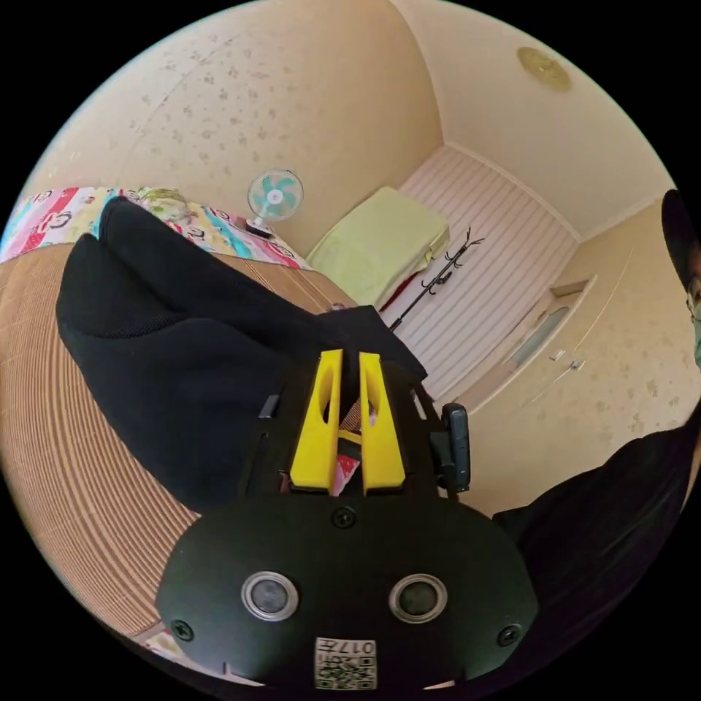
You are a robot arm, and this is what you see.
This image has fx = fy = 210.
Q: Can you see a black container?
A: No
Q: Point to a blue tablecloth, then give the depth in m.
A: Not found
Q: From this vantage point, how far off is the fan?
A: 0.99 m
